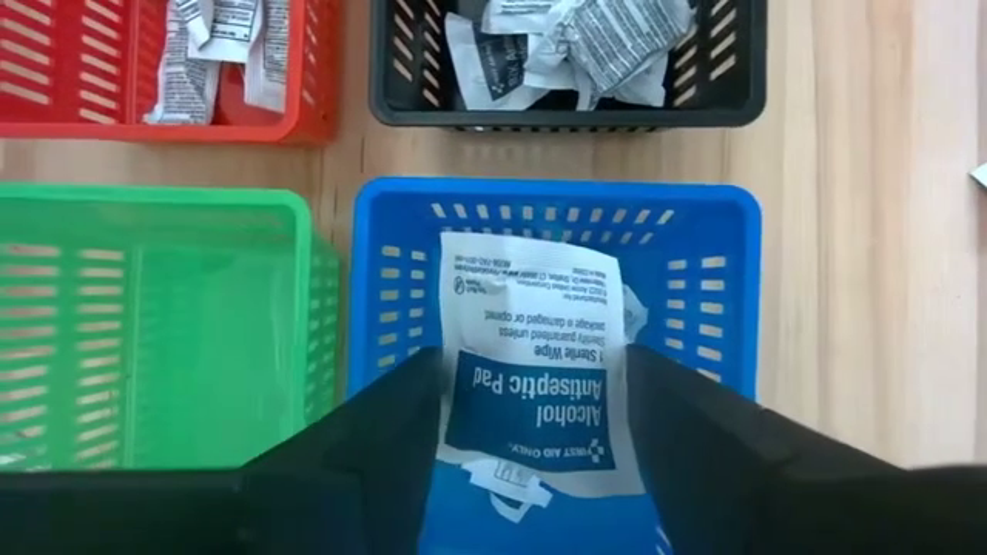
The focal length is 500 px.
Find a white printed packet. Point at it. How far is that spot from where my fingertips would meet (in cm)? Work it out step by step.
Where the fingertips would meet: at (540, 365), depth ~ 10.9 cm
White printed packet: at (529, 290), depth ~ 10.4 cm
Ahead = object depth - fingertip depth = 10.4 - 10.9 = -0.5 cm
Right of the fingertips ~ -0.3 cm
Down from the fingertips ~ -1.6 cm
Total distance = sqrt(ahead**2 + right**2 + down**2) = sqrt((-0.5)**2 + (-0.3)**2 + (-1.6)**2) = 1.7 cm
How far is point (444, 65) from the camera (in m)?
0.19
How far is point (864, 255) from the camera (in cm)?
18.7
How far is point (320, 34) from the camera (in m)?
0.17
